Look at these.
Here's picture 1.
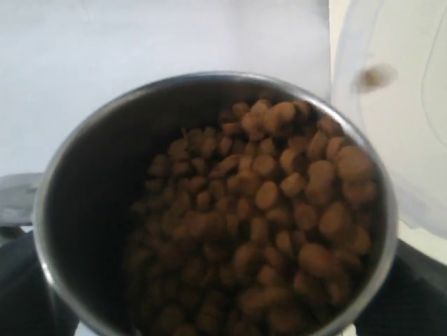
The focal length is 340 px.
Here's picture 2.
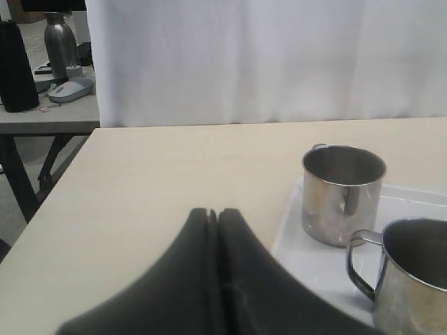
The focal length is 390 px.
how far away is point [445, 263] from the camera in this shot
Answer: approx. 31.8 cm
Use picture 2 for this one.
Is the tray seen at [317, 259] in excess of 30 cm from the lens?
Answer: yes
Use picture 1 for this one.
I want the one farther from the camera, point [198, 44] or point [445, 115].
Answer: point [198, 44]
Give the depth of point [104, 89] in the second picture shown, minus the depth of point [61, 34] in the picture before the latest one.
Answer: 36.3 cm
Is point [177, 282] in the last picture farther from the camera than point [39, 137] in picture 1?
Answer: no
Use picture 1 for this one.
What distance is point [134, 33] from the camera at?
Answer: approx. 33.0 cm
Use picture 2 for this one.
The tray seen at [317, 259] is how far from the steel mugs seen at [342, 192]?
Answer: approx. 7.6 cm
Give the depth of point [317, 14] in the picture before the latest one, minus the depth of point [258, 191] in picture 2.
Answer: -13.0 cm
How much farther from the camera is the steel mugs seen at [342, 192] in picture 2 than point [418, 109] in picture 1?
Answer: 7.7 cm
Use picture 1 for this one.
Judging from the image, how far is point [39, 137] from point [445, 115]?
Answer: approx. 35.7 cm
